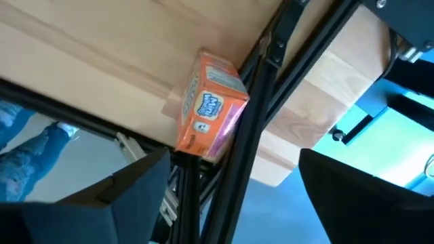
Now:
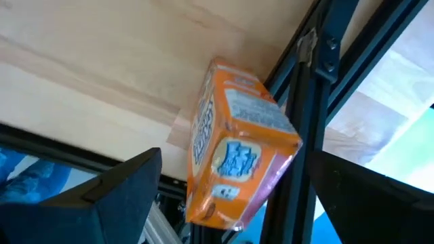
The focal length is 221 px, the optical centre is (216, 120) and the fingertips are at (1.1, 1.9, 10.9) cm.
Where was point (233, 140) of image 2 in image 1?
[207, 93]
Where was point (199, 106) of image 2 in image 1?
[188, 83]
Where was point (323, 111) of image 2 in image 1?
[271, 87]
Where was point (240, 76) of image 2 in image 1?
[218, 60]
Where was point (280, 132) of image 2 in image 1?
[236, 91]
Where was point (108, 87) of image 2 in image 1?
[117, 65]
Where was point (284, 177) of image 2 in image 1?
[239, 123]
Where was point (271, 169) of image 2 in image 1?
[230, 113]
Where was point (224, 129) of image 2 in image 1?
[202, 86]
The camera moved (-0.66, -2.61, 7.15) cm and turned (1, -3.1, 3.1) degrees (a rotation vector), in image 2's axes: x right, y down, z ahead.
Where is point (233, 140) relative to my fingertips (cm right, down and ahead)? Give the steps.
Same point in image 1: (207, 93)
Lens distortion: small
Corrected for the turn = (207, 93) rotated by (-1, 3.1, -3.1) degrees = (218, 97)
Parallax in y = 97 - 140 = -43 px
Pixels from centre = 97 - 120 = -23 px
Depth = (focal length · move down - pixels from centre · move ahead) / parallax = (221 · (-2.61) - (-23) · 7.15) / (-43) = (-576.81 - (-164.45)) / (-43) = -412.36 / (-43) = 9.6 cm
Right of the camera = (x - centre x) · depth / focal length = (233 - 216) · 9.6 / 221 = 0.7 cm
Down from the camera = (y - centre y) · depth / focal length = (140 - 120) · 9.6 / 221 = 0.9 cm
From the fingertips = (right, down, depth) - fingertips = (0.7, 0.9, 9.6) - (1.1, 1.9, 10.9) = (-0.4, -1.0, -1.3) cm
Between the fingers? maybe
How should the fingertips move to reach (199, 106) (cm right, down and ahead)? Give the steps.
Same point in image 1: (188, 83)
Lens distortion: small
Corrected for the turn = (188, 83) rotated by (-1, 3.1, -3.1) degrees = (198, 88)
Parallax in y = 88 - 106 = -18 px
Pixels from centre = 88 - 120 = -32 px
Depth = (focal length · move down - pixels from centre · move ahead) / parallax = (221 · (-2.61) - (-32) · 7.15) / (-18) = (-576.81 - (-228.8)) / (-18) = -348.01 / (-18) = 19.3 cm
Right of the camera = (x - centre x) · depth / focal length = (199 - 216) · 19.3 / 221 = -1.5 cm
Down from the camera = (y - centre y) · depth / focal length = (106 - 120) · 19.3 / 221 = -1.2 cm
From the fingertips = (right, down, depth) - fingertips = (-1.5, -1.2, 19.3) - (1.1, 1.9, 10.9) = (-2.6, -3.1, 8.4) cm
Between the fingers? no
